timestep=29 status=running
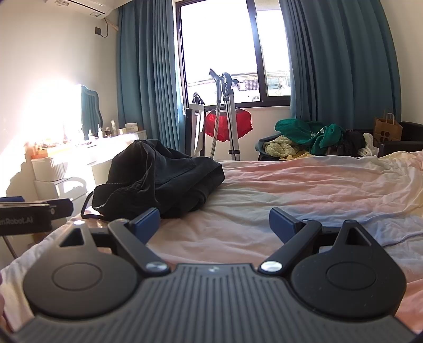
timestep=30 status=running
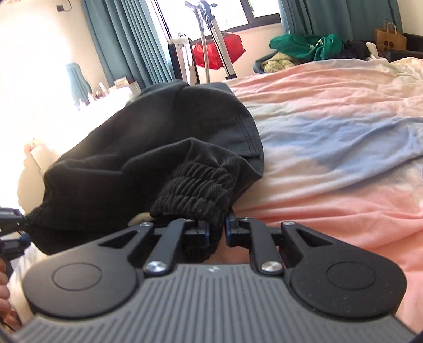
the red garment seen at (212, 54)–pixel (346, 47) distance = 3.2 feet.
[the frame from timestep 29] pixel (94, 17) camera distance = 4.7 feet.
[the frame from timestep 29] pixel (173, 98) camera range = 6.2 feet.
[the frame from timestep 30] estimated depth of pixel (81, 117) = 3.8 feet.
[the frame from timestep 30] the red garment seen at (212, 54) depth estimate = 4.0 feet.
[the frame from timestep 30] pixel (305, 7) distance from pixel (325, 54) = 1.9 feet.
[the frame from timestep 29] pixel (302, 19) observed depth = 4.5 feet.
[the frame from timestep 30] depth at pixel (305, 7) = 3.6 feet.
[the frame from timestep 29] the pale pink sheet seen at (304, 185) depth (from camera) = 1.8 feet.
